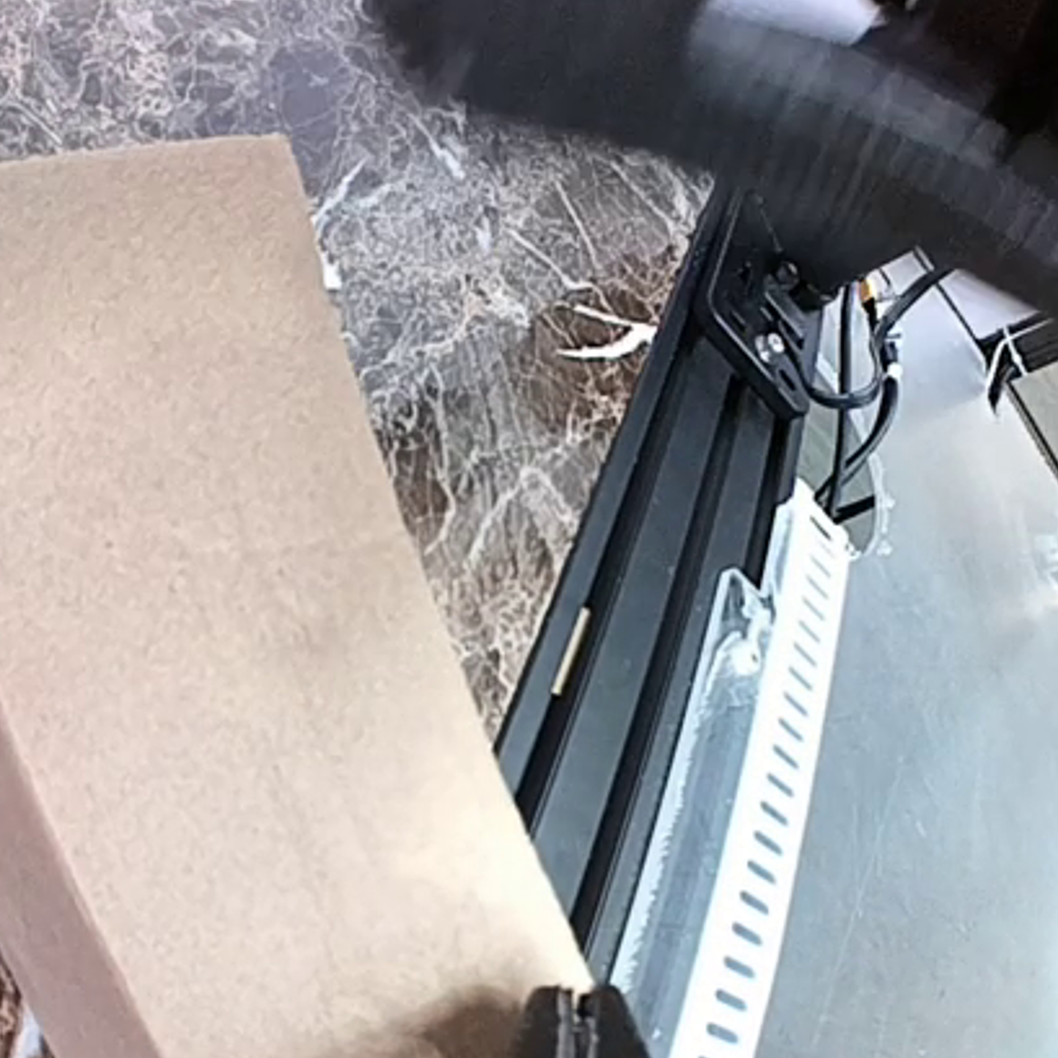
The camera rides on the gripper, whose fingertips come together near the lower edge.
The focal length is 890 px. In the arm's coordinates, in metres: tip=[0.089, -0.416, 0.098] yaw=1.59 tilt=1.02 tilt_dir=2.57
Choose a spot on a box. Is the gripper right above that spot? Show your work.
Box: at (140, 627)
Spot straight below the gripper: (561, 1019)
Gap right in the picture ≈ -0.052 m
Gap up in the picture ≈ 0.039 m
Picture right, in the arm's axes = (cos(yaw), sin(yaw)) = (cos(1.59), sin(1.59)) = (-0.019, 1.000)
Picture up, in the arm's axes = (-sin(yaw), cos(yaw)) = (-1.000, -0.019)
Move = gap right * picture right + gap up * picture up = -0.052 * (-0.019, 1.000) + 0.039 * (-1.000, -0.019) = (-0.038, -0.053) m
New position = tip + move = (0.089, -0.416) + (-0.038, -0.053) = (0.051, -0.469) m
Distance to move = sqrt((-0.038)^2 + (-0.053)^2) = 0.065 m
Lined up (within 0.02 m)? 0.065 >= 0.02, so no
